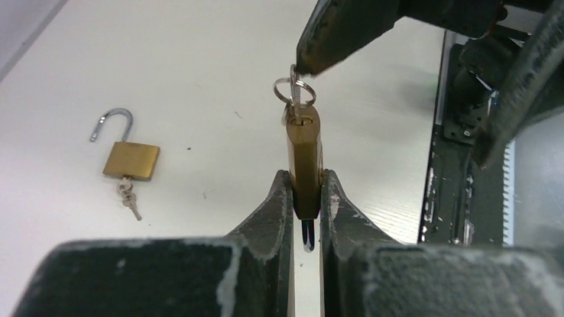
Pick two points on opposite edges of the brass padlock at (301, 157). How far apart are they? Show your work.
Physical size ≈ 1.2 cm
Edges: (289, 159), (321, 154)
Size in the image = √((321 - 289)² + (159 - 154)²) = 32 px
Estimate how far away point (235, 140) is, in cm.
51.0
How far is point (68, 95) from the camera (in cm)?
53.3
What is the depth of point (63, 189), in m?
0.47
